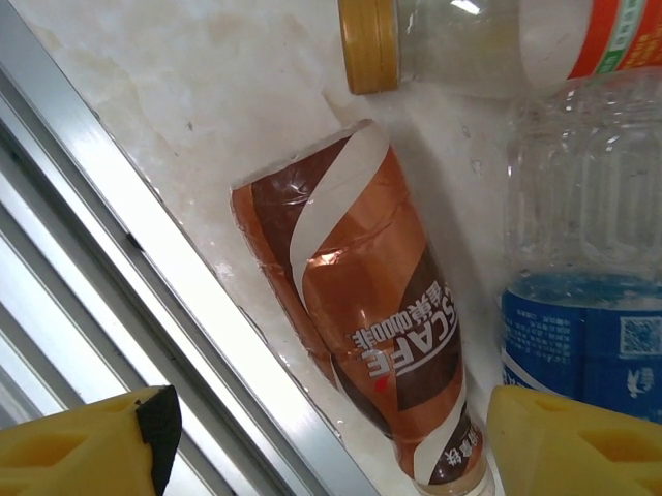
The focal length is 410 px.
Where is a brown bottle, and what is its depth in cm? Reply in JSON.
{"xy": [352, 311], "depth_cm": 12.2}
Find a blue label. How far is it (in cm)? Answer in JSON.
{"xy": [579, 342], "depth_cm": 12.7}
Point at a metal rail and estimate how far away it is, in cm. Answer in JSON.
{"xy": [125, 280], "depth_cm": 18.0}
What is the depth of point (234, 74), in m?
0.17
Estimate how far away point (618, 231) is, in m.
0.13
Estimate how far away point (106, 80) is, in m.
0.17
